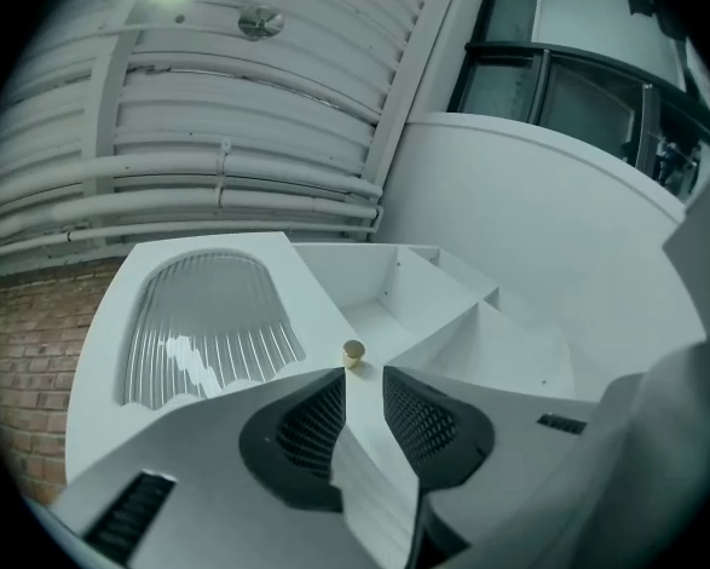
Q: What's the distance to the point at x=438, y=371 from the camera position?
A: About 496 millimeters
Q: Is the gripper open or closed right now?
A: The gripper is partly open.
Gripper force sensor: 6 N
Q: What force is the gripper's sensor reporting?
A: 6 N
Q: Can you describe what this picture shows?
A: A gripper with black textured finger pads reaches toward a small gold-coloured knob on a white cabinet that has a ribbed clear panel and empty compartments, with a brick wall and white pipes in the background.
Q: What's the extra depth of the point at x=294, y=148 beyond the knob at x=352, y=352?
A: About 879 millimeters
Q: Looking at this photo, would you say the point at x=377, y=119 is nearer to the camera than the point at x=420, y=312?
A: No
